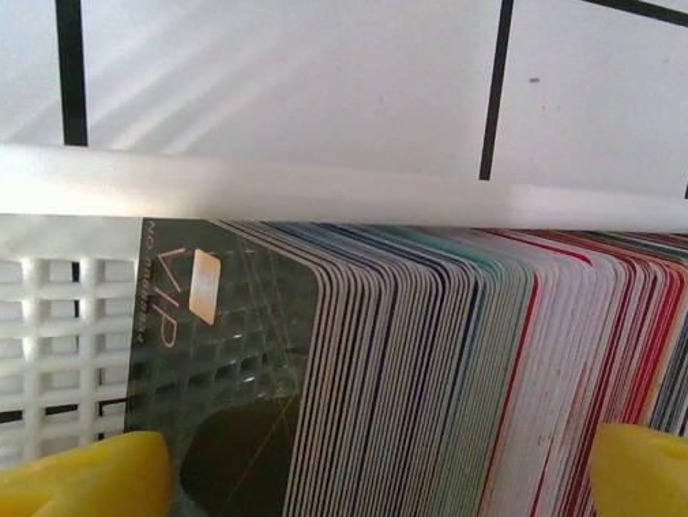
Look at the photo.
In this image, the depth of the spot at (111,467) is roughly three inches.
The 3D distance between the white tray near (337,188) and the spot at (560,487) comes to three inches.
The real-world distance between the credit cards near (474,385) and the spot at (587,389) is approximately one inch.
